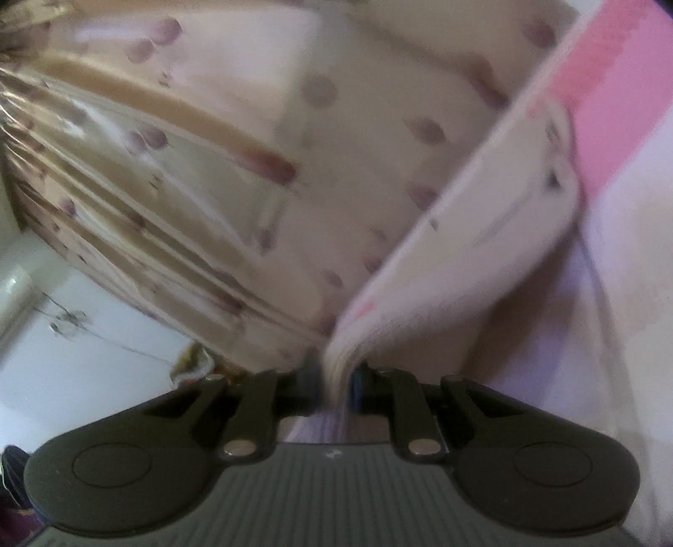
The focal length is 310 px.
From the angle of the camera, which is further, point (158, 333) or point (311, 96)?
point (158, 333)

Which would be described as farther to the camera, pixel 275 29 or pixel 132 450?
pixel 275 29

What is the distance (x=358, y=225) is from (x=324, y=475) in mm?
727

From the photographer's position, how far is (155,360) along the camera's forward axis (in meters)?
1.582

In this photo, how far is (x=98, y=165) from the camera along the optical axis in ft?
2.694

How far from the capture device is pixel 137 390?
4.899ft

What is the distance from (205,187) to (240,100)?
297 millimetres

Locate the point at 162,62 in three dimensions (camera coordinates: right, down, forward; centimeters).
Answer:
(-41.1, -52.4, 50.9)

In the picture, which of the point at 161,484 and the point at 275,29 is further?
the point at 275,29

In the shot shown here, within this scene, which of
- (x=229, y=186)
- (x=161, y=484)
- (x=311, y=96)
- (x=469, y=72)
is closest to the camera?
(x=161, y=484)

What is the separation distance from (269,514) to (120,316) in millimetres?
2034

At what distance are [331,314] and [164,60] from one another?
34.72 inches

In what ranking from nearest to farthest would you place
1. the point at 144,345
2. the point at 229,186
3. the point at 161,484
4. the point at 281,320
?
the point at 161,484 → the point at 229,186 → the point at 281,320 → the point at 144,345

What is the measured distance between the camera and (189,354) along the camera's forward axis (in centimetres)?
131.8

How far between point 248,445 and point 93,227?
148.9 centimetres

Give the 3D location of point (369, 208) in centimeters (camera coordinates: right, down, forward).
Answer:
(7.3, -17.5, 70.5)

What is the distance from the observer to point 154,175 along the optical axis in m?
0.806

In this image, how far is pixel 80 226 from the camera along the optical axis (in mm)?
1111

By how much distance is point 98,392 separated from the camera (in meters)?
1.392

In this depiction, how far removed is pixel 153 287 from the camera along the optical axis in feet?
4.060

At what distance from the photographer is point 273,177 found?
2.054 ft

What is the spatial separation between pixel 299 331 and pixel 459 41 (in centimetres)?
91.4

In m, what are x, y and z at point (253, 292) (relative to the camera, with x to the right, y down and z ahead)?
(-0.256, 0.025, 0.933)
